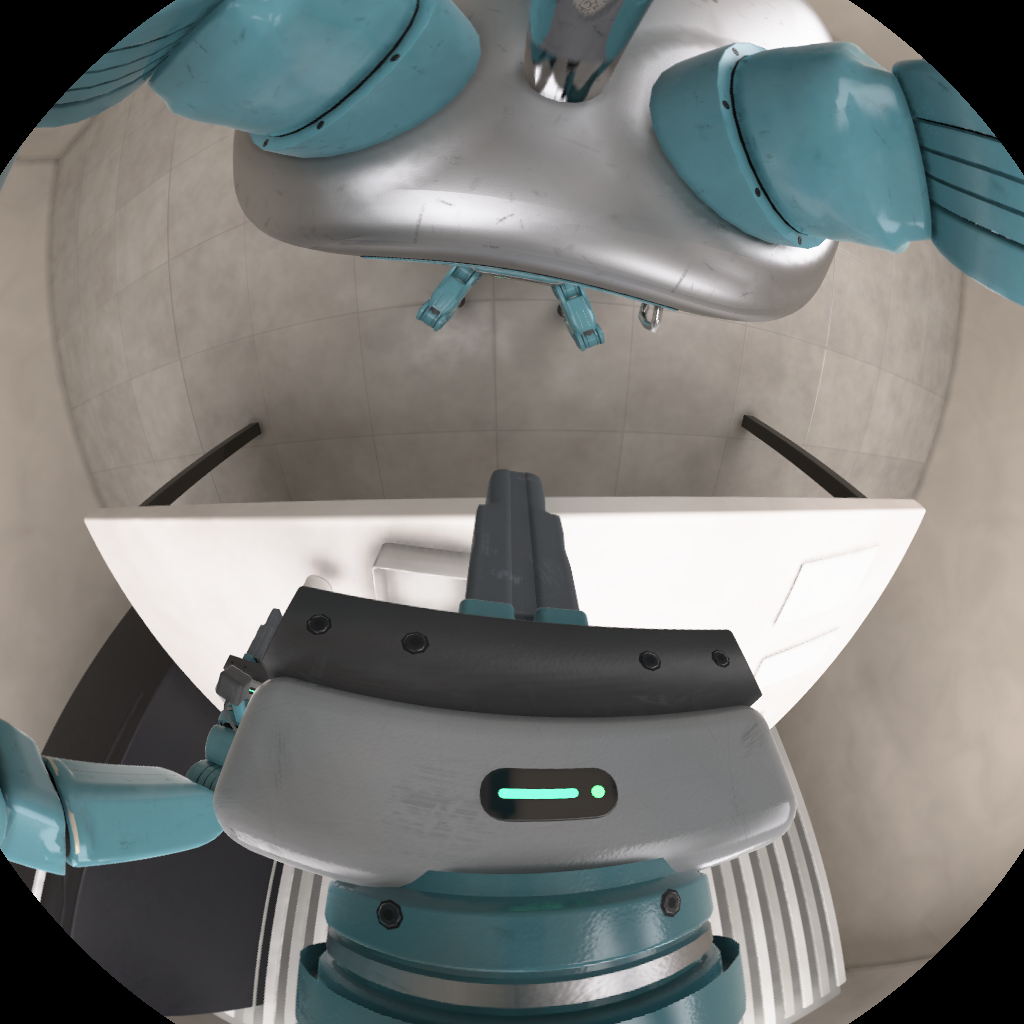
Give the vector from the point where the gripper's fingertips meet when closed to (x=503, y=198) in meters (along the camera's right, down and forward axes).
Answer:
(-0.005, -0.179, 0.008)

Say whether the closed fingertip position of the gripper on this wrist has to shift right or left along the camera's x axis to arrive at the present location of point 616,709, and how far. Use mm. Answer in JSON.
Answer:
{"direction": "right", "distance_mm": 17}

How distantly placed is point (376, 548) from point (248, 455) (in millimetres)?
1093

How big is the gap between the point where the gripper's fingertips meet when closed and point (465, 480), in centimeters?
107.4

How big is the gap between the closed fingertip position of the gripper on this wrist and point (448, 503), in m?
0.314

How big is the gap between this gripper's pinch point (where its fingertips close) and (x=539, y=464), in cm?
104.4

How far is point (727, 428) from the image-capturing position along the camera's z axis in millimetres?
1105

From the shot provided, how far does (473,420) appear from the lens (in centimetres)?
110.2

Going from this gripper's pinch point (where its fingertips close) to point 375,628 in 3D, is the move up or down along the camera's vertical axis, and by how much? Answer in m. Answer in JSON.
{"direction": "down", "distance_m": 0.025}

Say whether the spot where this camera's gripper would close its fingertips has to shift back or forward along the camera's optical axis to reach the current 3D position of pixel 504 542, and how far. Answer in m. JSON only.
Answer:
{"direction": "back", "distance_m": 0.050}

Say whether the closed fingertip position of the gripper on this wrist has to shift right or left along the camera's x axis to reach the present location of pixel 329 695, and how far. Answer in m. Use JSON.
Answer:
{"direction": "left", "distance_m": 0.027}

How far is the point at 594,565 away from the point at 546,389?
2.370 feet

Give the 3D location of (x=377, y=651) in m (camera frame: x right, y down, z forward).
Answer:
(-0.022, 0.023, 0.055)

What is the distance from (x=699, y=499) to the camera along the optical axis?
1.519ft

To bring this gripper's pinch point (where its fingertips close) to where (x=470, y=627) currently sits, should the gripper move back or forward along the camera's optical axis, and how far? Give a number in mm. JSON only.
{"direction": "back", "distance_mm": 90}

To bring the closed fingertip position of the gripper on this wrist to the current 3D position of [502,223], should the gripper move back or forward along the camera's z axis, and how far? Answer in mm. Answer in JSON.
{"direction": "forward", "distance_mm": 20}

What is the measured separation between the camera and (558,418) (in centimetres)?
110.0

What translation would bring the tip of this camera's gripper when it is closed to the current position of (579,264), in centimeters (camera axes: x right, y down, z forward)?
(4.3, -15.1, 4.0)

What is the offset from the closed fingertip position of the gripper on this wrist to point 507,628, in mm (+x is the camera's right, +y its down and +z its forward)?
(-1, 26, -88)

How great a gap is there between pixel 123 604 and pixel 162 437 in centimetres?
132.6
